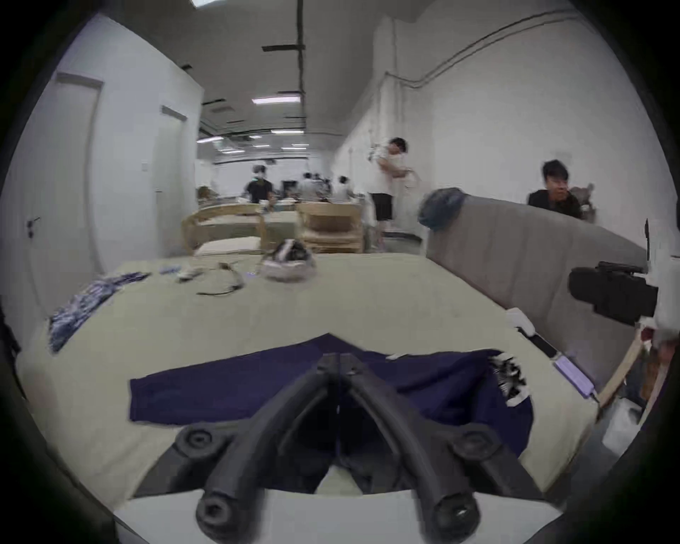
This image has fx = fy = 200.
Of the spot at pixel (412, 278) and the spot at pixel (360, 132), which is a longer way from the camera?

The spot at pixel (360, 132)

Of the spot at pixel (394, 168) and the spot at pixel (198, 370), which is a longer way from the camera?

The spot at pixel (394, 168)

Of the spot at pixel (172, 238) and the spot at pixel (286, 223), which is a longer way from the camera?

The spot at pixel (172, 238)

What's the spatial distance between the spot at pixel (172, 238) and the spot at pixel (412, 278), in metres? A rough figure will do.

3.4 m

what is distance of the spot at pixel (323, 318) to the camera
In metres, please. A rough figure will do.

0.5 m

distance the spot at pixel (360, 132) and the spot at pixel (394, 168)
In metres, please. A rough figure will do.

3.4 m

